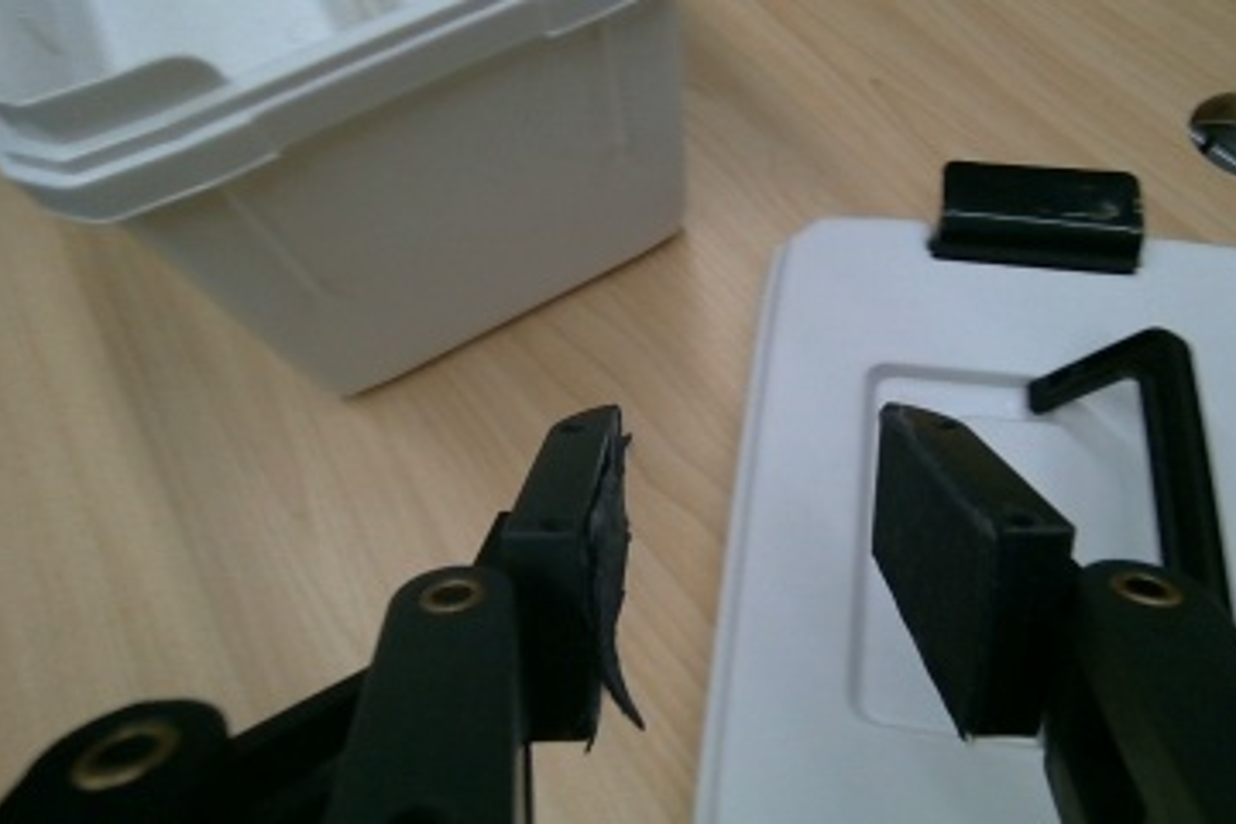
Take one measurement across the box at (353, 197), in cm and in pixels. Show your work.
Actual size ≈ 18.2 cm
Endpoints: (36, 197), (681, 197)
Apparent size = 681 - 36 = 645 px
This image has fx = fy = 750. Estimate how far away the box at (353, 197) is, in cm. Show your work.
Depth = focal length × actual size / apparent size = 750 × 18.2 / 645 = 21.2 cm
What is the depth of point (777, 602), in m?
0.215
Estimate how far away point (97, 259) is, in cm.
32.2
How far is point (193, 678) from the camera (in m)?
0.238
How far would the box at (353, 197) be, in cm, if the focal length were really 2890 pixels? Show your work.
Depth = focal length × actual size / apparent size = 2890 × 18.2 / 645 = 81.5 cm
